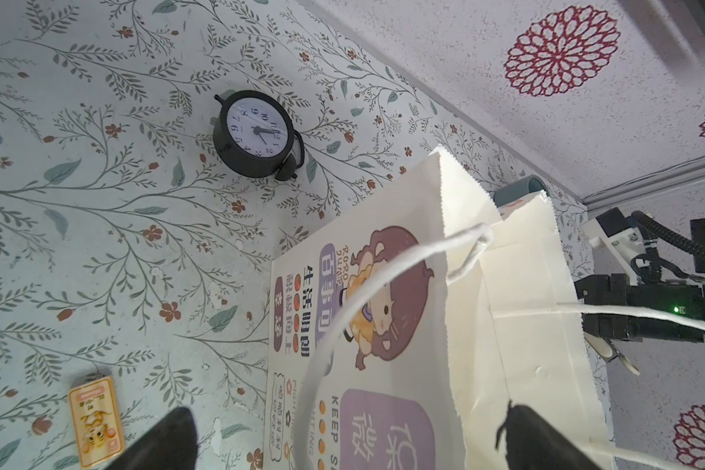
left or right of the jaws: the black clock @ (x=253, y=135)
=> left
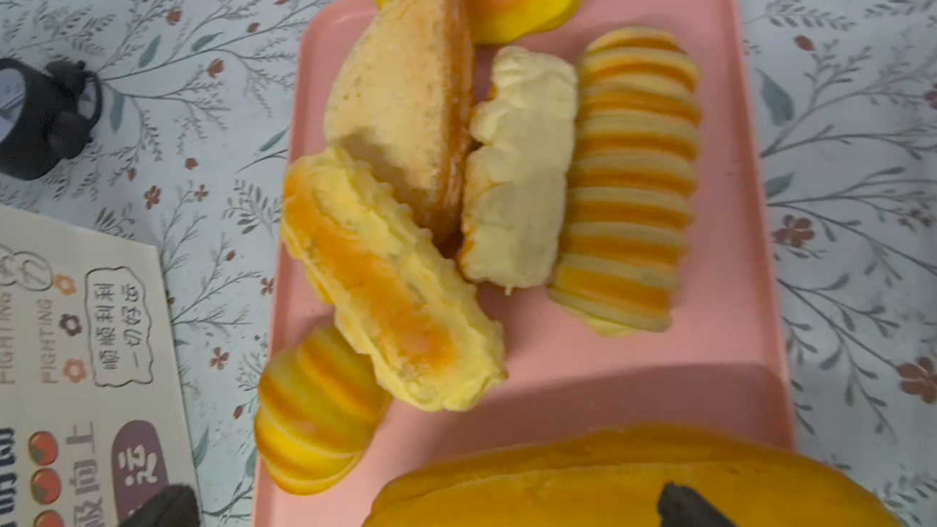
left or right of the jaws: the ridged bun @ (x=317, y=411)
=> left
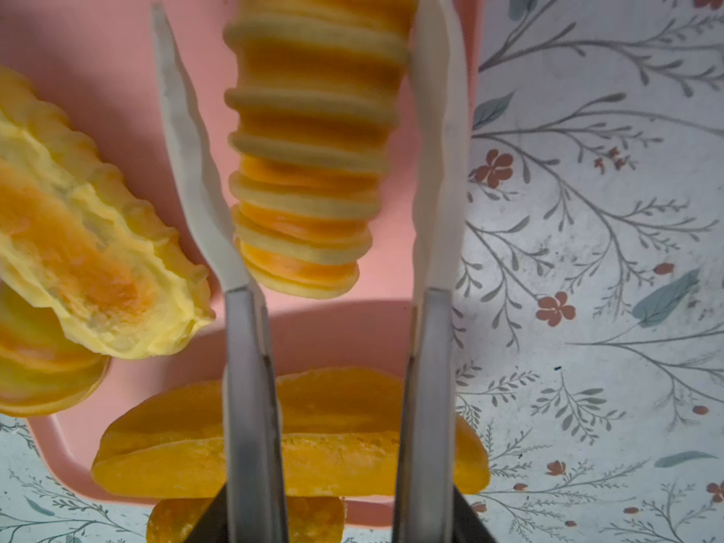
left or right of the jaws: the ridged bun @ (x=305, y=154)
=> left
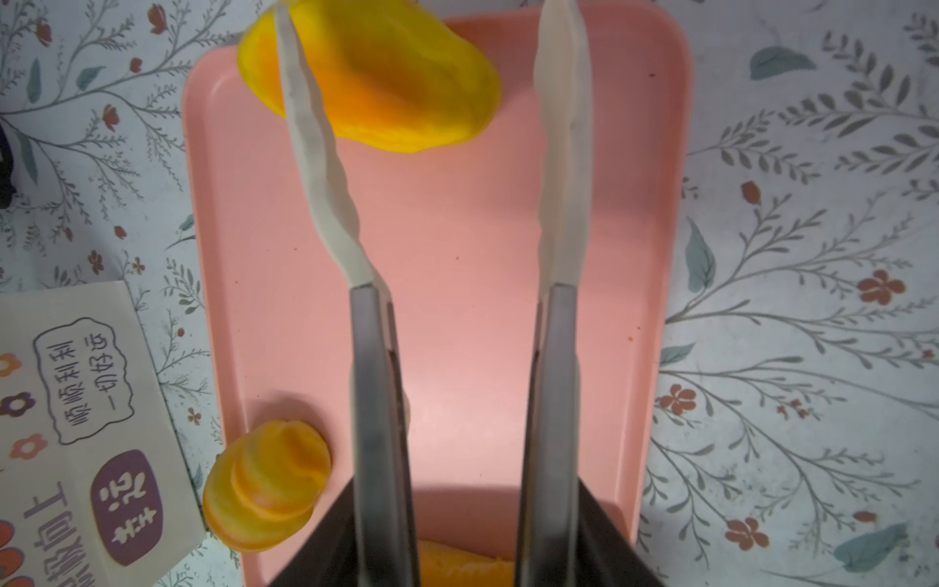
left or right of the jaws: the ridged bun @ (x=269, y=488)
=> left
